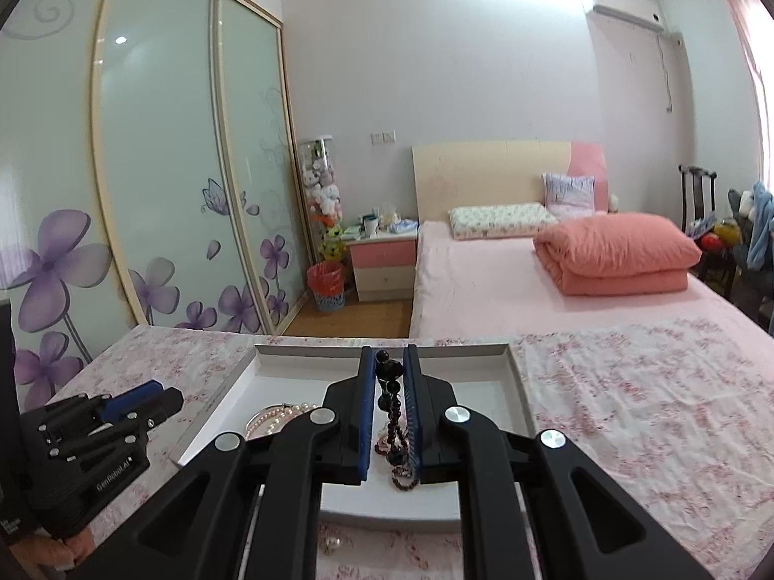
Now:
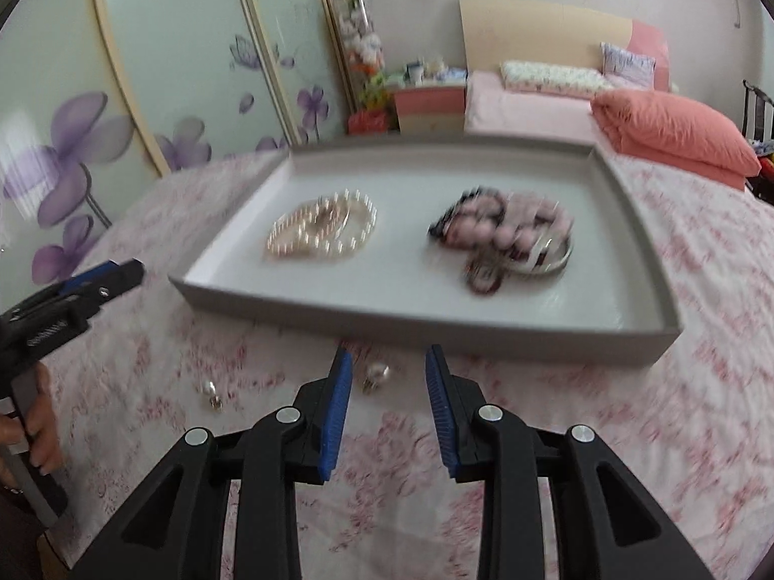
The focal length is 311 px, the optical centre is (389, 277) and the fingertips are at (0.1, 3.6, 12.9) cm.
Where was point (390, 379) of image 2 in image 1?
[341, 547]
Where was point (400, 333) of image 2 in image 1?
[344, 520]
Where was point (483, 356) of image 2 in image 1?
[403, 532]
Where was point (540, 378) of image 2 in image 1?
[445, 542]
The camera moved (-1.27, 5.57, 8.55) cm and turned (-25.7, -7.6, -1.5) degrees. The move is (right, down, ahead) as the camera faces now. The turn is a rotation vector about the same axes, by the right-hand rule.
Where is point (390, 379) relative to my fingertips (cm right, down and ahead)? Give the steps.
Same point in image 1: (341, 547)
Lens distortion: too large to triangulate
Depth: about 15.2 cm
Right of the camera: about 0.1 cm
Down from the camera: about 5.2 cm
From the fingertips = (right, down, depth) - fingertips = (0.1, 5.2, 15.2) - (0.1, 3.6, 12.9) = (0.0, 1.6, 2.3) cm
Would the fingertips close on that exact spot? no
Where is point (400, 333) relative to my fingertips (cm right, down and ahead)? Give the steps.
Same point in image 1: (344, 520)
Lens distortion: too large to triangulate
Depth: about 14.6 cm
Right of the camera = (x - centre x) * depth / focal length = (400 - 389) * 14.6 / 311 = 0.5 cm
Down from the camera = (y - centre y) * depth / focal length = (333 - 277) * 14.6 / 311 = 2.6 cm
From the fingertips = (right, down, depth) - fingertips = (0.5, 2.6, 14.6) - (0.1, 3.6, 12.9) = (0.4, -1.0, 1.7) cm
Would the fingertips close on that exact spot? no
